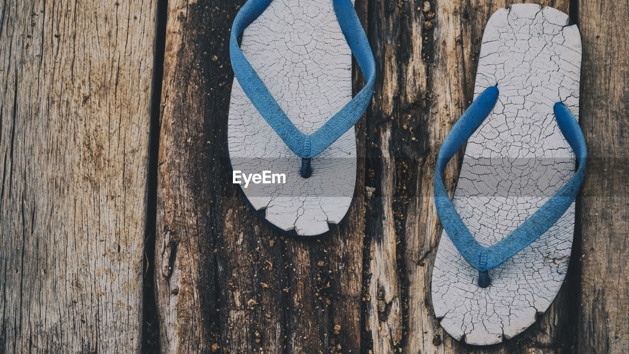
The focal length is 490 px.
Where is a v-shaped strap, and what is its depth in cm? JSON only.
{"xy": [532, 222], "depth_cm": 36.0}
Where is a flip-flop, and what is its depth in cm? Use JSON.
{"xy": [512, 178], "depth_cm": 39.5}
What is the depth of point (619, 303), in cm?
38.2
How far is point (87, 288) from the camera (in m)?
0.39
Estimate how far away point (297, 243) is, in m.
0.39
